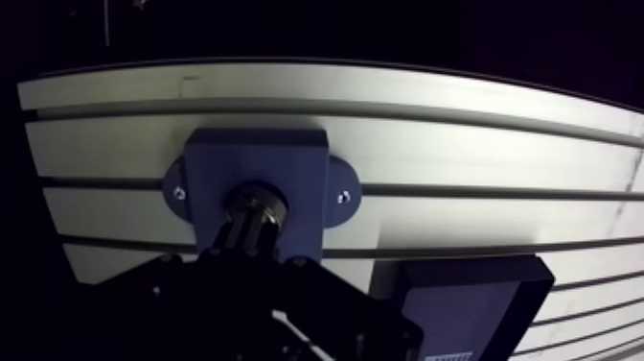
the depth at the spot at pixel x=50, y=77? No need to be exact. 0.18 meters
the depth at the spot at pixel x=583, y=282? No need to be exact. 0.29 meters
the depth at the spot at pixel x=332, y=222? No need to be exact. 0.22 meters
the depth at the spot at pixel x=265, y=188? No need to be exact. 0.19 meters
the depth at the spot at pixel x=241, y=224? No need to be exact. 0.16 meters
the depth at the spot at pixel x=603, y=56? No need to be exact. 0.18 meters
